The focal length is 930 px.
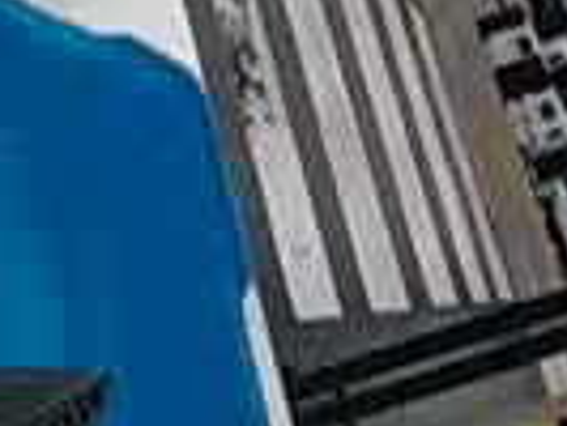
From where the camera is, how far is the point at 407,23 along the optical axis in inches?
243.61

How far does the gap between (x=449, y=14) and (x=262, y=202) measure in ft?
16.533

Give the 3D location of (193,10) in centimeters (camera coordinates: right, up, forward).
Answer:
(-26.1, 61.2, 281.8)

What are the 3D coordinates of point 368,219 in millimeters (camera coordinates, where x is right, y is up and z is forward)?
(357, -22, 3801)

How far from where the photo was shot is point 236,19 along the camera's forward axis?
3.119 m

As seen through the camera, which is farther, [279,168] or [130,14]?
[279,168]

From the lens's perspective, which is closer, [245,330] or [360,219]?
[245,330]

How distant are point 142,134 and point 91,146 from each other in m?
0.026

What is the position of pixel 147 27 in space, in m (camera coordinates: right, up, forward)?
(-0.092, 0.130, 0.657)

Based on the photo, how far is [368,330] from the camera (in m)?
3.398

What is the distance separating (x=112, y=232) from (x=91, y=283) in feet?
0.090

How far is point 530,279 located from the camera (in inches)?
290.08

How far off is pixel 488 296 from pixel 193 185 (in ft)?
17.765

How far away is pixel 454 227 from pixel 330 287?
2384mm

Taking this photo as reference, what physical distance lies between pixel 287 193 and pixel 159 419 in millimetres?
2577

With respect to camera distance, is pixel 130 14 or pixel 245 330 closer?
pixel 245 330

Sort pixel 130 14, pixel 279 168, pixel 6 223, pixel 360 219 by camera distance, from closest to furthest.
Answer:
1. pixel 6 223
2. pixel 130 14
3. pixel 279 168
4. pixel 360 219

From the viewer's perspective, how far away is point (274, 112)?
3.204m

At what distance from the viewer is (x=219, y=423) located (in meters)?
0.473

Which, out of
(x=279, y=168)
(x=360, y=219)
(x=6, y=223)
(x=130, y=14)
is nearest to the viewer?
(x=6, y=223)

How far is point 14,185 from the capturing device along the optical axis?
18.49 inches

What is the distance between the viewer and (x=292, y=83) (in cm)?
345.2

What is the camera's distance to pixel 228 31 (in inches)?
118.23
